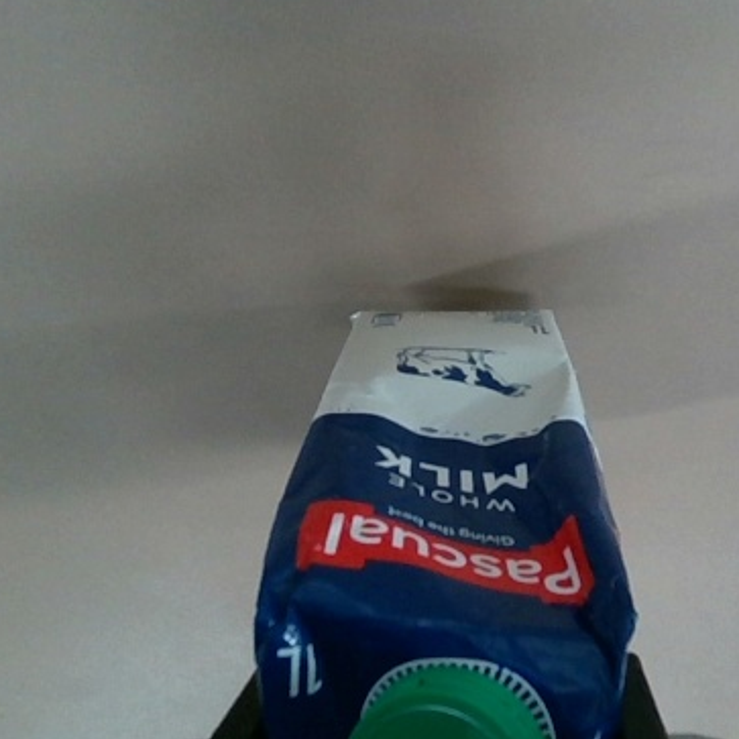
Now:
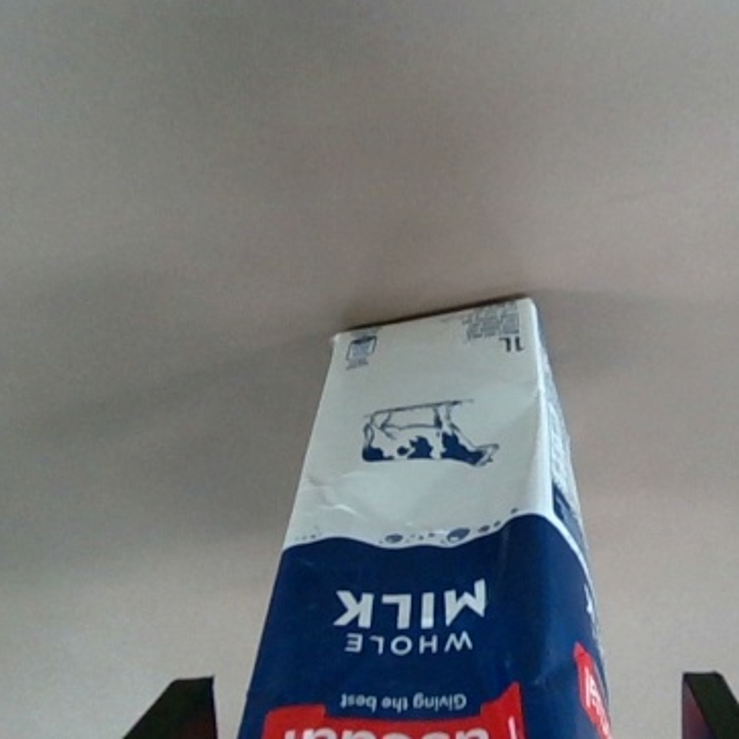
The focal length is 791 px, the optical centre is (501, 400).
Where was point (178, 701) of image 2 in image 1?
on the gripper
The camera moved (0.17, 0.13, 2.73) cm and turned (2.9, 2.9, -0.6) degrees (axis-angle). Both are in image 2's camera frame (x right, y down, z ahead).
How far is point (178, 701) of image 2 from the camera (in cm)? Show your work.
In image 1: it moves with the camera, so can't triangulate
Depth ≈ 13.6 cm
